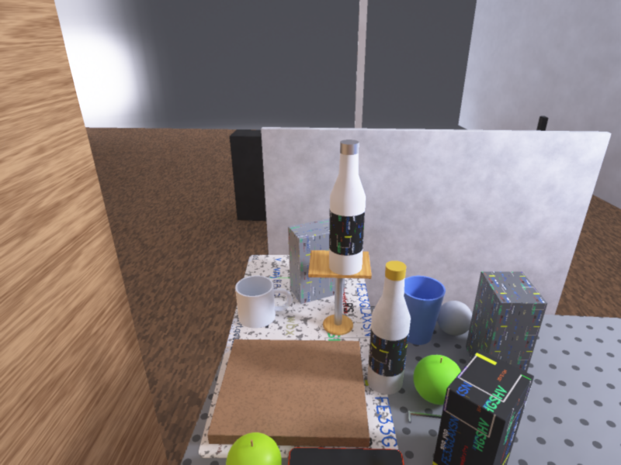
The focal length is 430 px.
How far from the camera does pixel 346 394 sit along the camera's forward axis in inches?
26.74

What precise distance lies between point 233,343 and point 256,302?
0.09 m

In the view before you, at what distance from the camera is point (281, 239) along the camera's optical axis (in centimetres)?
126.1

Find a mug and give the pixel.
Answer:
(258, 305)

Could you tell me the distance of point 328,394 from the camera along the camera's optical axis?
26.81 inches

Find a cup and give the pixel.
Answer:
[422, 308]

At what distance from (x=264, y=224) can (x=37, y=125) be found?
2121 millimetres

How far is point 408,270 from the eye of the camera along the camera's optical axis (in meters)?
1.27

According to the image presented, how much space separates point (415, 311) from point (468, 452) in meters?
0.29

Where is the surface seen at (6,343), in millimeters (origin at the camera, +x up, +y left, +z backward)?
(-167, 456, -639)

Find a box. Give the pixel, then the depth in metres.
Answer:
[506,318], 0.664 metres

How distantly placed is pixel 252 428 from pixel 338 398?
13.9cm

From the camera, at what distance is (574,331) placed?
0.84 meters

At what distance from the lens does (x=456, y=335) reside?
81.9cm

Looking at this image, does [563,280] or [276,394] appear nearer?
[276,394]

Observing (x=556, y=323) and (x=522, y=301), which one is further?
(x=556, y=323)

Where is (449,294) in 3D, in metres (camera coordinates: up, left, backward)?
(-0.187, -0.421, -1.294)

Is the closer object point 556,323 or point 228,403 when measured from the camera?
point 228,403

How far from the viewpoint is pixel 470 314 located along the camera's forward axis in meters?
0.81

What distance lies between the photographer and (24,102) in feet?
2.16

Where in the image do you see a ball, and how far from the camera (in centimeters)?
[454, 318], 80.1 centimeters
